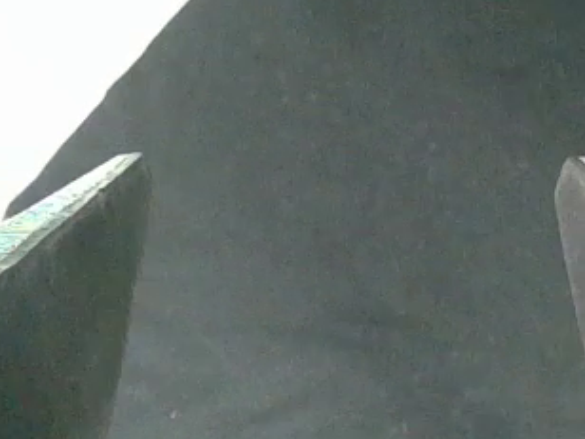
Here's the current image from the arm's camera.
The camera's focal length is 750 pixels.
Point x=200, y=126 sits 244 mm from the camera.
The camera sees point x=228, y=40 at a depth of 227 mm.
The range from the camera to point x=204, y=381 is 286 mm.
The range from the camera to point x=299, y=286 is 248 mm.
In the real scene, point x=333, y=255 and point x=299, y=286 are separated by 19 mm, point to point.
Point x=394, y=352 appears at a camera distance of 240 mm.
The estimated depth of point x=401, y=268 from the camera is 227 mm.
